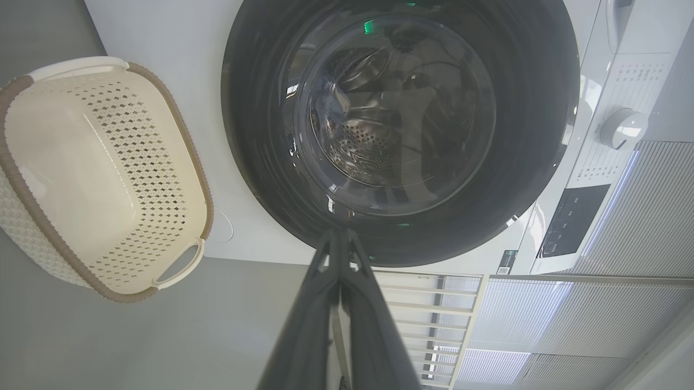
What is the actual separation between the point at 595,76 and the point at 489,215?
21.2 cm

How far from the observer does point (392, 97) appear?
385 millimetres

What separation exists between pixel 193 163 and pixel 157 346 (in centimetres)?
36.6

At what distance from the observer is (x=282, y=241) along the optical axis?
526 mm

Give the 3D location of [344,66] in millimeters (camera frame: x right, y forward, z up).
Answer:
(-3, 369, 171)

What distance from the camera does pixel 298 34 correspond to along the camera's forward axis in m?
0.320

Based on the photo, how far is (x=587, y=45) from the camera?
0.277 meters

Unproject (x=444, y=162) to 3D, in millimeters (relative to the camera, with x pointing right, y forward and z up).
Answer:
(148, 400, 40)

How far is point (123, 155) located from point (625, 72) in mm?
709

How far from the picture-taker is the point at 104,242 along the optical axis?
405 mm

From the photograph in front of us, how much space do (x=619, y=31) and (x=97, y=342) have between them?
80.3 cm

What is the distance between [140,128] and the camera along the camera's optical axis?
0.396 meters

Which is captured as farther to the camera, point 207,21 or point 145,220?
point 145,220

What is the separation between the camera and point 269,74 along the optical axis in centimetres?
33.9

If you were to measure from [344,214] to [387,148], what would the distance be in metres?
0.129

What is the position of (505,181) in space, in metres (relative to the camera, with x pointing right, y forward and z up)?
(0.223, 0.368, 0.010)

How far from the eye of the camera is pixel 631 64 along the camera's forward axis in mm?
286

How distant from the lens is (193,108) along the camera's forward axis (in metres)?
0.402

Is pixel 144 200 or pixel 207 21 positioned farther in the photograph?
pixel 144 200

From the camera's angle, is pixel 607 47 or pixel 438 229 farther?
pixel 438 229

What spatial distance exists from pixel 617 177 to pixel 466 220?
220mm
